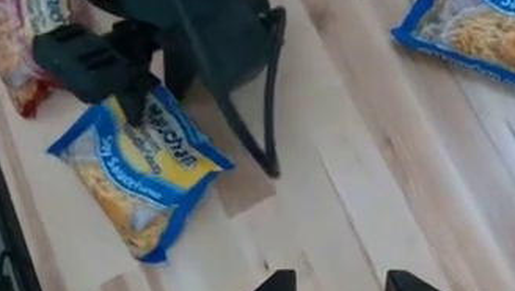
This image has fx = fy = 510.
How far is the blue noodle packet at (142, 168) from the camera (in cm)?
41.9
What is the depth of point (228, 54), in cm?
31.7
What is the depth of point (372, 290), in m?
0.39
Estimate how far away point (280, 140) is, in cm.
42.2
